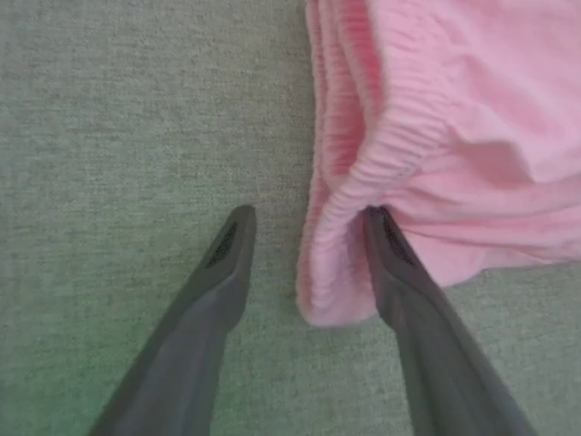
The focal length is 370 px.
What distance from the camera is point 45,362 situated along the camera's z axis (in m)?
0.09

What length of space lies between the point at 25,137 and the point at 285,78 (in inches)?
3.08

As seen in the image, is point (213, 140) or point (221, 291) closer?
point (221, 291)

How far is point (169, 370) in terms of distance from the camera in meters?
0.07

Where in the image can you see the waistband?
[387,151]

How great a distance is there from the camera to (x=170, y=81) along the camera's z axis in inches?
4.35

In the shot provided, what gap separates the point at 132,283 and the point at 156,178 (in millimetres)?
29

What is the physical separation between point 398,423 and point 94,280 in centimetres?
9.9

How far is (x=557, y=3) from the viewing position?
0.458ft

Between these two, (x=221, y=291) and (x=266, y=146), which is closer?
(x=221, y=291)

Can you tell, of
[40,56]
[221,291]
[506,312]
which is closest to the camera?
[221,291]

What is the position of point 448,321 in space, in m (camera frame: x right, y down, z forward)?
(0.031, 0.020, 0.073)

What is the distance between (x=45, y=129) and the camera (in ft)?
0.33

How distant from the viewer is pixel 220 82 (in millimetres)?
115

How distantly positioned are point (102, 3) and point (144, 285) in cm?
8.7

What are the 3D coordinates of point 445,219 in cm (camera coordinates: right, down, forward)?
(4.8, 0.0, 11.4)

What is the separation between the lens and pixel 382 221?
10.2cm

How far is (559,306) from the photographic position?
139 millimetres
